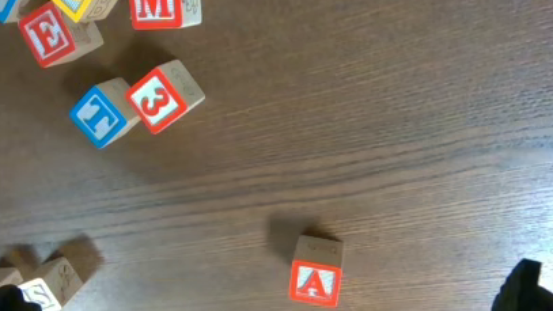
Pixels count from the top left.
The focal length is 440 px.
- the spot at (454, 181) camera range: 26.8cm
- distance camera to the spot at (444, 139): 26.1cm
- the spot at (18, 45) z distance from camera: 29.2cm
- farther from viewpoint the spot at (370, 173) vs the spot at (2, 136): The spot at (2, 136)
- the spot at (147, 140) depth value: 29.8cm
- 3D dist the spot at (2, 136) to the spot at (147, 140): 12.3cm
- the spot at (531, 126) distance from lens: 25.0cm
